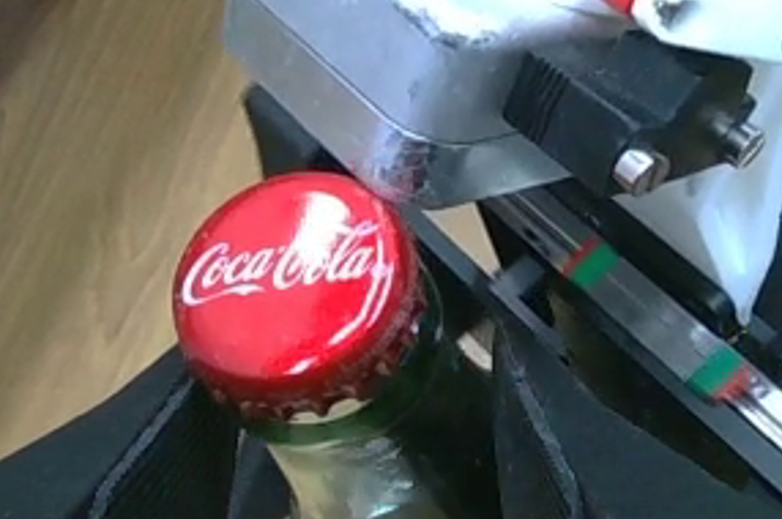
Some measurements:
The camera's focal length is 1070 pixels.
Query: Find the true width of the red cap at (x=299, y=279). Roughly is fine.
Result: 1 inch.
